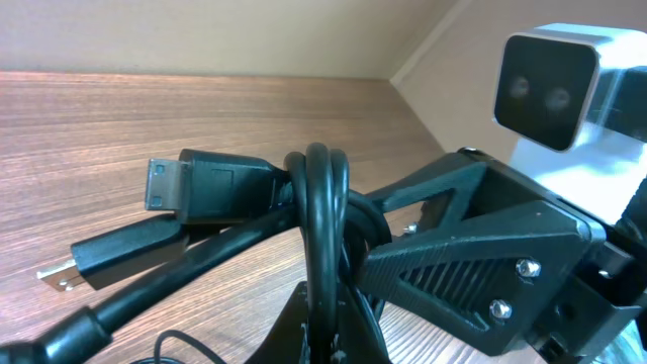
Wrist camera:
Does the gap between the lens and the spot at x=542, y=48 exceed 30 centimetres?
Nope
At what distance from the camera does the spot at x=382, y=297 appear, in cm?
11.9 centimetres
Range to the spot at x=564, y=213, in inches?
4.7 inches
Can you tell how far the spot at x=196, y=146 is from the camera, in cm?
50.4 centimetres
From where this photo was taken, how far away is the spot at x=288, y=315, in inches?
2.8 inches
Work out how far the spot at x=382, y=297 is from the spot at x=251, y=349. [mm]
321 millimetres
